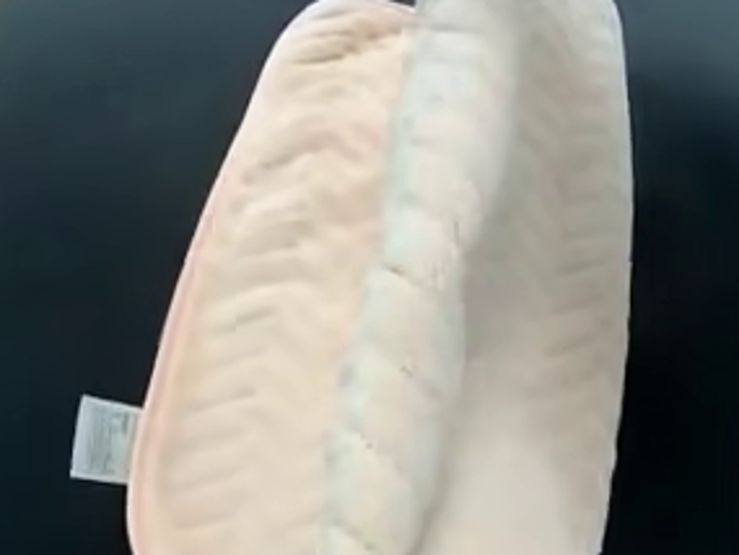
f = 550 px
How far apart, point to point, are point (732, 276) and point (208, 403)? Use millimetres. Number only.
287

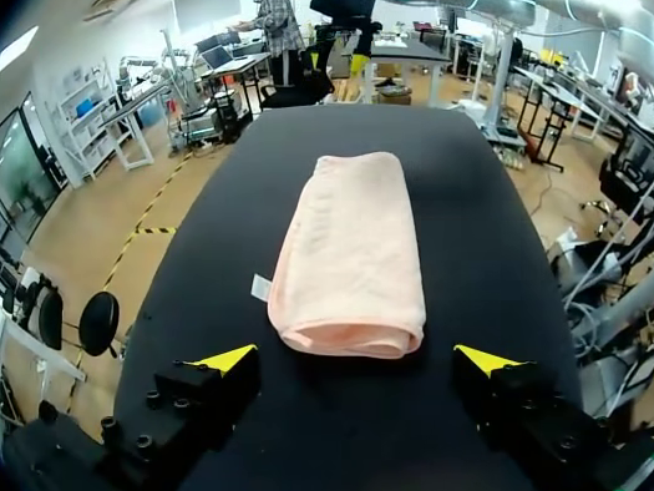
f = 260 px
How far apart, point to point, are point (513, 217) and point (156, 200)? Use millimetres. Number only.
2342

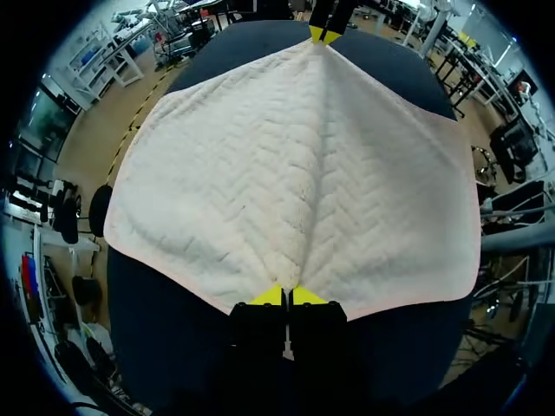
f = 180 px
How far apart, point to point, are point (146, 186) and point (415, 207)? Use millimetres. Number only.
395

